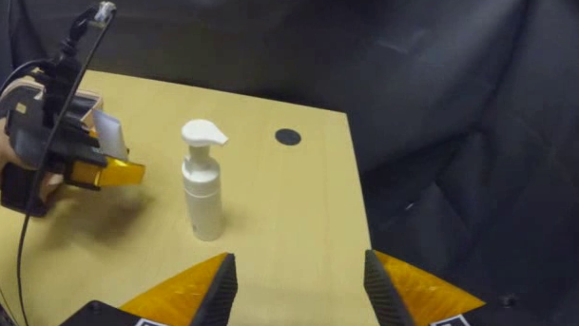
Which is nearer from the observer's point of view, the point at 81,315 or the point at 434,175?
the point at 81,315

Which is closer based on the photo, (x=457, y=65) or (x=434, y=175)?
(x=457, y=65)

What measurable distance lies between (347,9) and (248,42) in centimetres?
24.8

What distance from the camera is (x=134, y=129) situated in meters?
0.582

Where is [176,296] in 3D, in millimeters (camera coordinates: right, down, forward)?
(-43, 58, 103)

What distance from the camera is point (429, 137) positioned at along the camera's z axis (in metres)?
0.852

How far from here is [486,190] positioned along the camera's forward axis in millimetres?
752

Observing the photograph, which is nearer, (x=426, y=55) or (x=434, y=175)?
(x=426, y=55)

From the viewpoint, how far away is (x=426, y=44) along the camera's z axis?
0.663m

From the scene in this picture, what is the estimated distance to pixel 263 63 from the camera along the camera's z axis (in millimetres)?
726

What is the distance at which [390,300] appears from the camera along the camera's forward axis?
0.105m

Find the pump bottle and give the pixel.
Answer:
[202,183]

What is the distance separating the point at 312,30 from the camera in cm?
66.1

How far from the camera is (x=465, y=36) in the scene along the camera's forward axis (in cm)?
63.3

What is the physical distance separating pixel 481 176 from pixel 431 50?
0.424 m

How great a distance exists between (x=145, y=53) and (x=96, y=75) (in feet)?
0.569

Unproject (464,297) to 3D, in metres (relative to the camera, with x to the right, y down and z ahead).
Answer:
(0.064, 0.059, 0.093)

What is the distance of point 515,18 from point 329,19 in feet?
1.677
